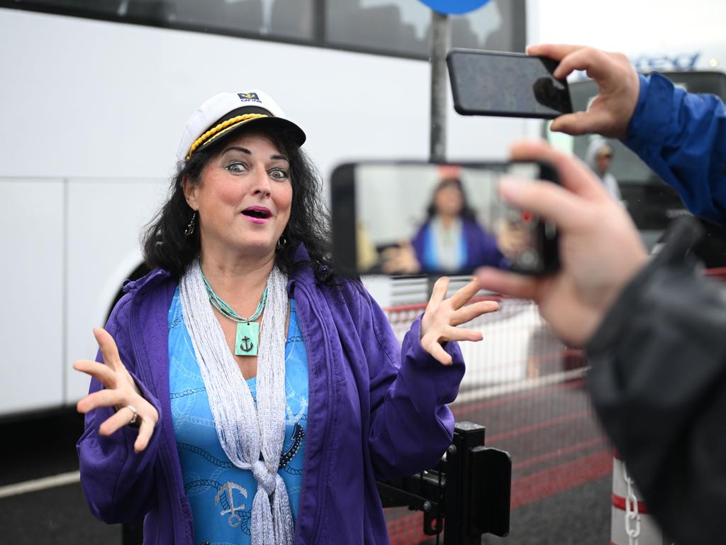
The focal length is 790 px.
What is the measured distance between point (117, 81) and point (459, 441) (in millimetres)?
4220

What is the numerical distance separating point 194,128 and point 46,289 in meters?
3.46

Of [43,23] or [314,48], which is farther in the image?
[314,48]

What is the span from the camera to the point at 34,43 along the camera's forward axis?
513 centimetres

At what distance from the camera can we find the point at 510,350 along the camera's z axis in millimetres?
4582

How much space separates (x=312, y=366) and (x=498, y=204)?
118 centimetres

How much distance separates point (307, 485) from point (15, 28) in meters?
4.33

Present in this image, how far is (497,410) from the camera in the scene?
200 inches

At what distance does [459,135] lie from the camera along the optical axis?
7.28 metres

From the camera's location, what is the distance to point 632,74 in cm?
135

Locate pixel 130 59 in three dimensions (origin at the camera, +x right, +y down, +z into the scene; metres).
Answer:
(-1.63, -1.49, 5.53)

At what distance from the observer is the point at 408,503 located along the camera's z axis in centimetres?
234

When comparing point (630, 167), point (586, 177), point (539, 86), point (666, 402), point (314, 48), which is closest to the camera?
point (666, 402)

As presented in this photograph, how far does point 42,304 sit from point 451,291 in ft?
9.16

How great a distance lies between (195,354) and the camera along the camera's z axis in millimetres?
2012

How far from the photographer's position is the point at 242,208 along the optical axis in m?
2.18

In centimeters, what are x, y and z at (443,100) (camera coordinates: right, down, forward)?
(38, -80, 370)

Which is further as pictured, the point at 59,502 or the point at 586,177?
the point at 59,502

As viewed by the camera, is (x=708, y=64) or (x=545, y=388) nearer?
(x=545, y=388)

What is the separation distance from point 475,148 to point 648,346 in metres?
6.93

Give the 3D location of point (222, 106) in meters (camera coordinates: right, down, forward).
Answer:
(-0.39, -0.46, 2.19)

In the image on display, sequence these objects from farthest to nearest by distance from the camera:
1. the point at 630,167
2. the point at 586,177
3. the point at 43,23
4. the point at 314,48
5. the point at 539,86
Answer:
the point at 630,167 → the point at 314,48 → the point at 43,23 → the point at 539,86 → the point at 586,177

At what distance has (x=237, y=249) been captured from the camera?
218cm
